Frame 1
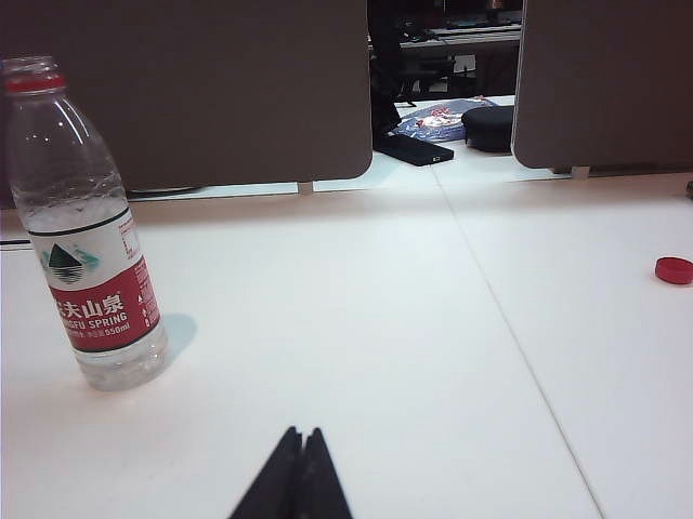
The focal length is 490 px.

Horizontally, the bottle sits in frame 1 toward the left.
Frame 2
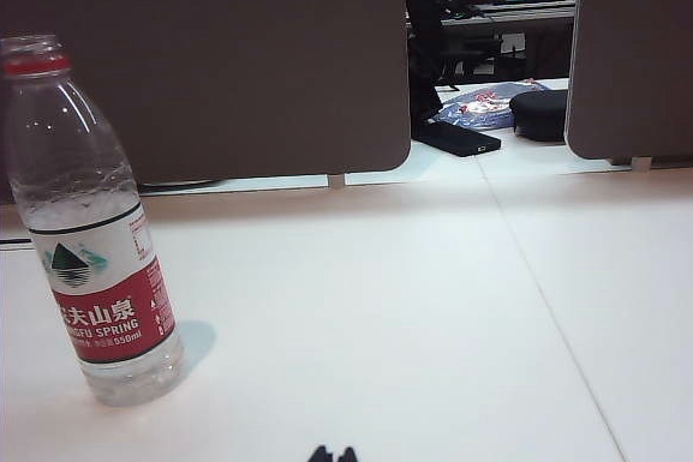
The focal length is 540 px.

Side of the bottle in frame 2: left.
